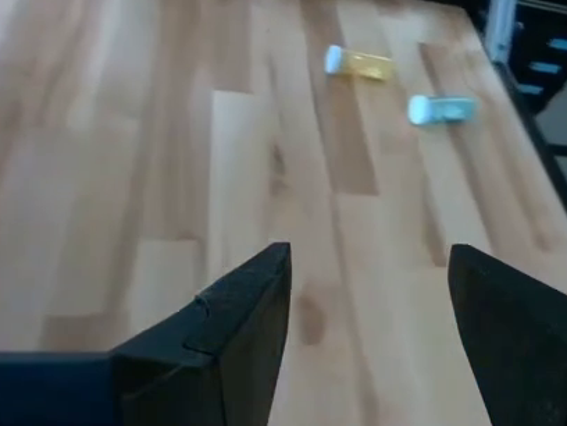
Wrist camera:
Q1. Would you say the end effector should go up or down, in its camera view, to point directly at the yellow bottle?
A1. up

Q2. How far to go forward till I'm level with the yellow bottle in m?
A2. 0.347

